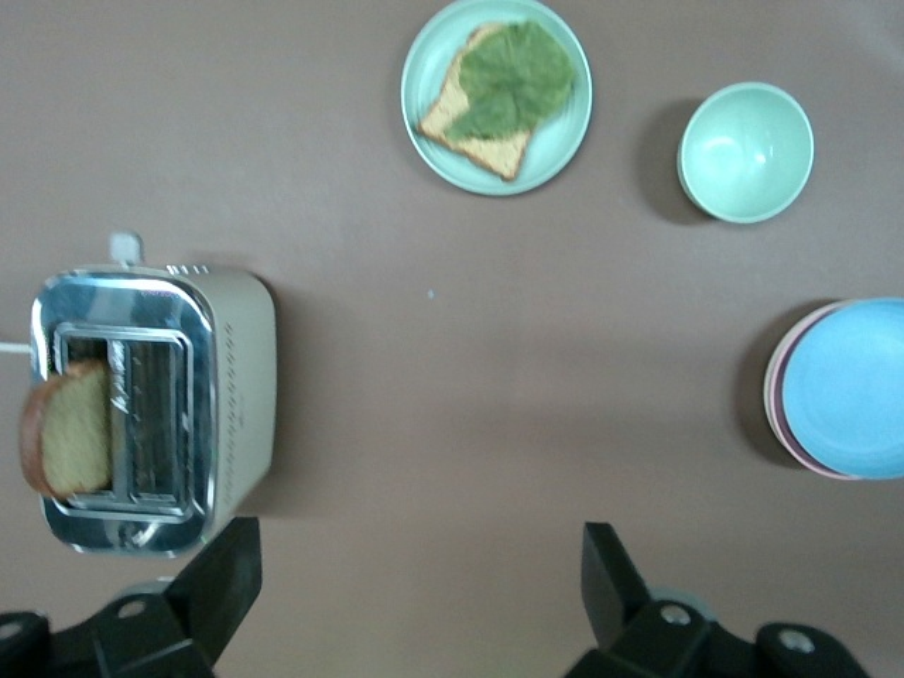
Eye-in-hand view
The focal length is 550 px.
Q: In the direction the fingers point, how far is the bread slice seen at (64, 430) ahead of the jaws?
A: ~10.2 inches
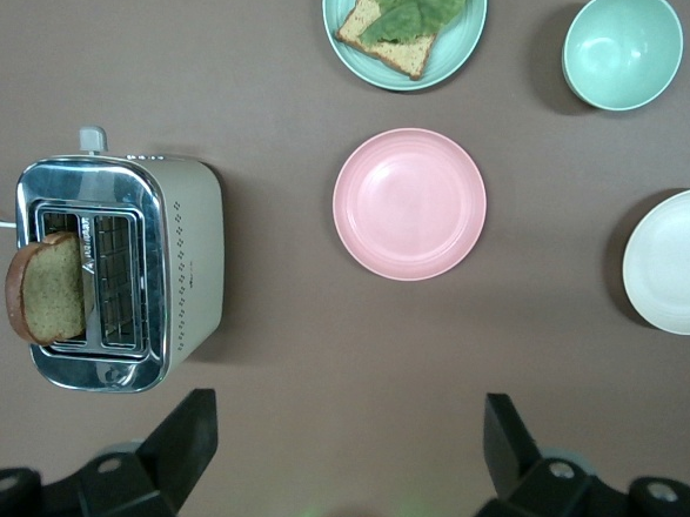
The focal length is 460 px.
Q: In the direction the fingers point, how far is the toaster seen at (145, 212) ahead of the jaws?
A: ~11.3 inches
